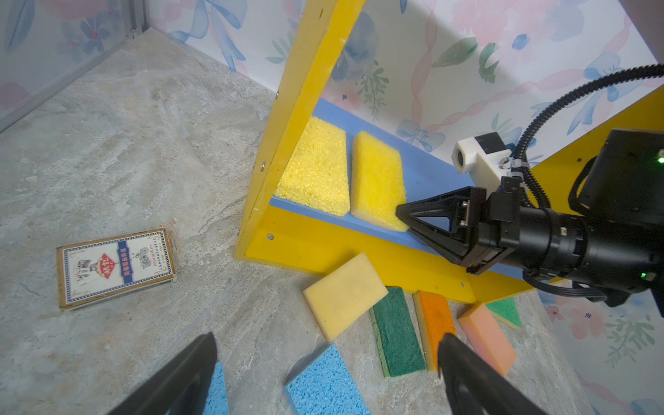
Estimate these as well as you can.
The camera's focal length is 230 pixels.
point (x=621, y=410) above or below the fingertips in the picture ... Below
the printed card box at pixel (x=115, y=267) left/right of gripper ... Left
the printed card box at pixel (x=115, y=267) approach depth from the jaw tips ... 13.0 centimeters
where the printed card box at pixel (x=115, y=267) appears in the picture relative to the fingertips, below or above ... Above
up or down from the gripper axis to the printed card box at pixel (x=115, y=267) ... Down
